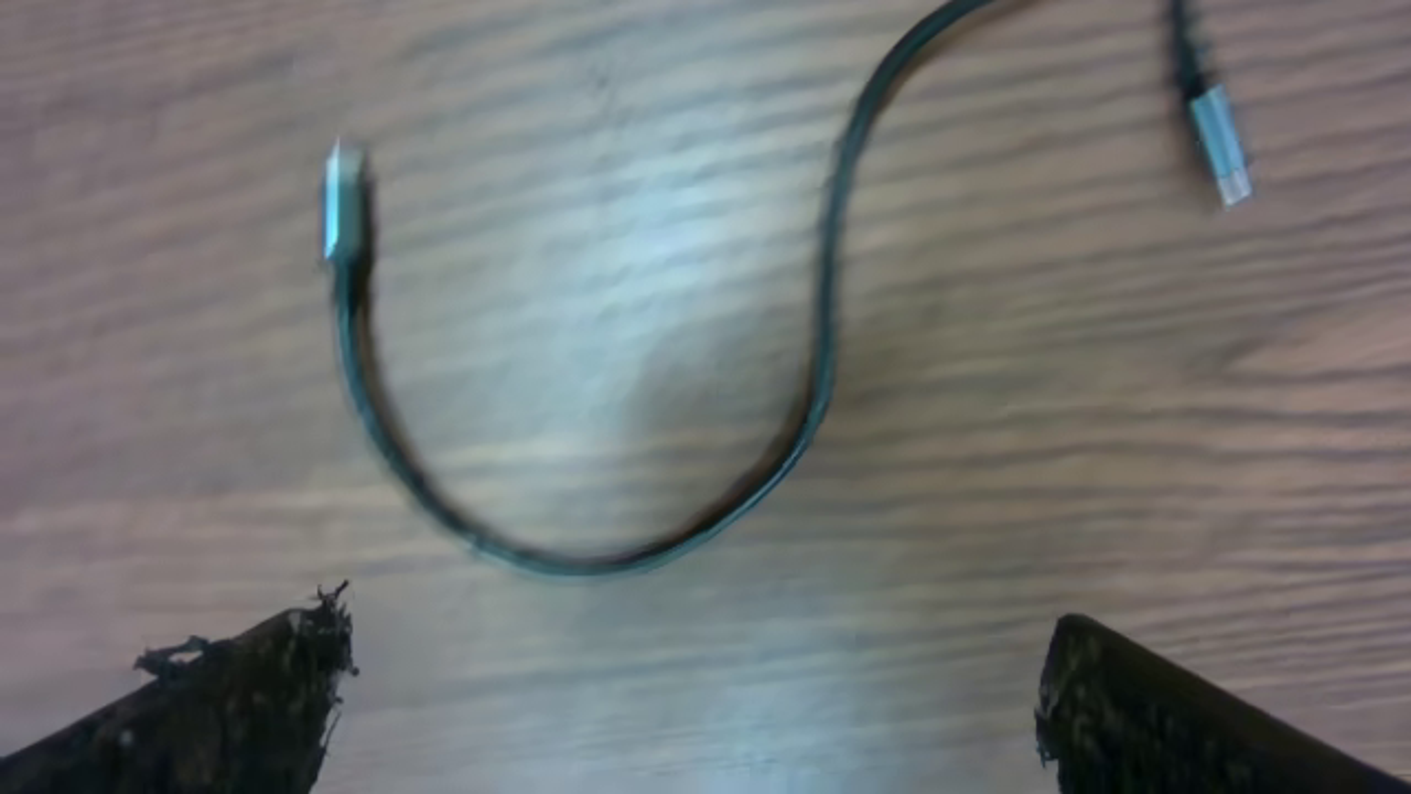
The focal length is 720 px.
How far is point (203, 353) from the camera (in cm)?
21.3
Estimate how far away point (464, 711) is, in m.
0.226
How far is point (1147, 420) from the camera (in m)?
0.195
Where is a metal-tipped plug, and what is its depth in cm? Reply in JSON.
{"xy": [1213, 117], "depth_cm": 18.0}
